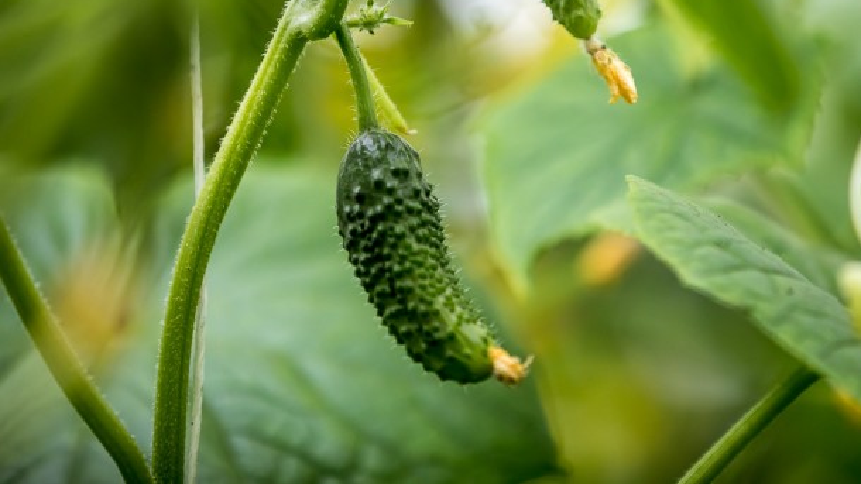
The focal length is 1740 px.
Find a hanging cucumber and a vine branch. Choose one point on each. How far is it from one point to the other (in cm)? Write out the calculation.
Hanging cucumber: pixel (410, 251), depth ≈ 39.8 cm
Vine branch: pixel (254, 129), depth ≈ 42.1 cm
Offset in the image plane ≈ 4.8 cm
Depth offset = 42.1 - 39.8 = 2.3 cm
Straight-line distance = √(offset in the image plane² + depth offset²) = √(4.8² + 2.3²) = 5.3 cm
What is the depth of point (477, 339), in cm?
39.5
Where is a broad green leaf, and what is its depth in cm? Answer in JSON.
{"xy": [813, 325], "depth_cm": 40.4}
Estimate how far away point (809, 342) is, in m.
0.397
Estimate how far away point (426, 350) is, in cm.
39.0
